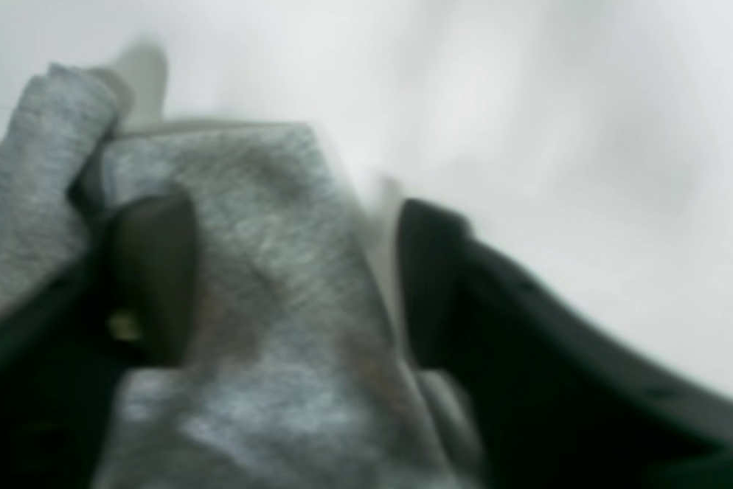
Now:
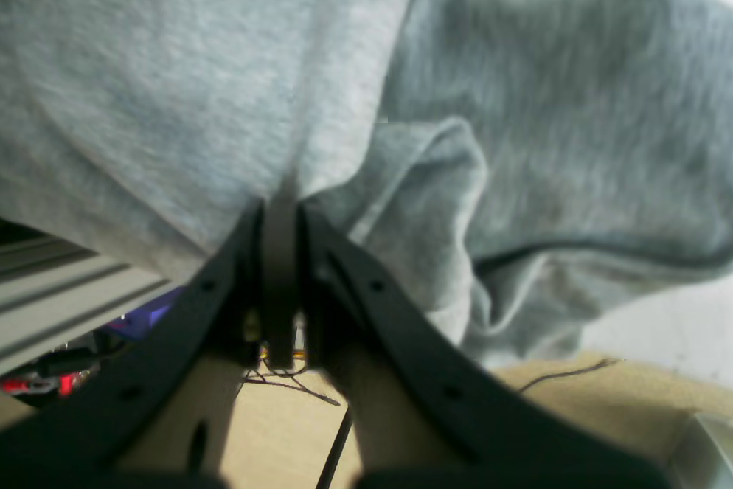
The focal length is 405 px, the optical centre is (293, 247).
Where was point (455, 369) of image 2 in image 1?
on the gripper
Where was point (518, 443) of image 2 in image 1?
on the gripper
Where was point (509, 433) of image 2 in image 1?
on the gripper
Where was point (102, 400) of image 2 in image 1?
on the gripper
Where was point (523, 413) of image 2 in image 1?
on the gripper
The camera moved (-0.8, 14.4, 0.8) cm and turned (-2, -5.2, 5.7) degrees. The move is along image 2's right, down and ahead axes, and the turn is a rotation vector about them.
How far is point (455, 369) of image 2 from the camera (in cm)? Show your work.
In image 1: it moves with the camera, so can't triangulate
Estimated depth ~ 6.3 cm
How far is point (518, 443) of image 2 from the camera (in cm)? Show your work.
In image 1: it moves with the camera, so can't triangulate
Estimated depth ~ 5.0 cm
